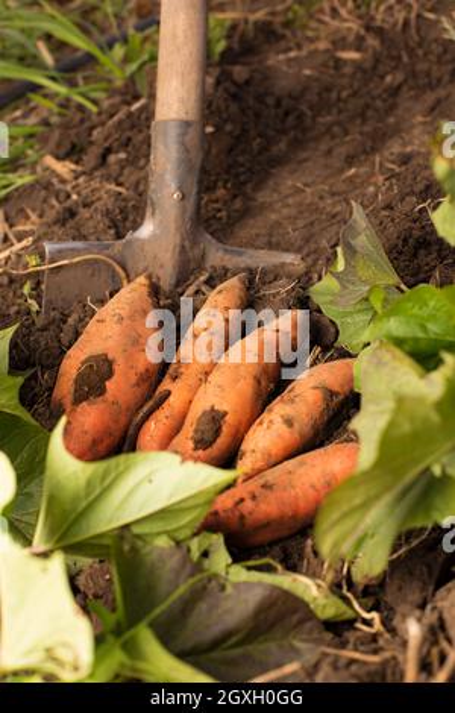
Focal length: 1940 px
What distance is the pile of sweet potatoes seen at x=210, y=408 from the camera at? Answer: 1.71 m
which is deeper the metal shovel head seen at x=153, y=238 or point x=2, y=395 Answer: the metal shovel head seen at x=153, y=238
How far off is the sweet potato seen at x=106, y=373 from whoever took this picture? Answer: 1.76 m
What distance is the dirt clod seen at x=91, y=378 from the camera at? Answer: 1.75 m
How far is it from the metal shovel head seen at x=153, y=238 over to the sweet potato seen at x=106, y=373? Answer: 0.24 m
How far from the camera would you say point x=100, y=173 is? Answer: 2.16 m
Of point x=452, y=81 and point x=50, y=279, which one is farther from the camera? Answer: point x=452, y=81
Distance from the pile of sweet potatoes seen at x=210, y=408 to the dirt clod seen at x=91, y=378? Answer: 0.12 m
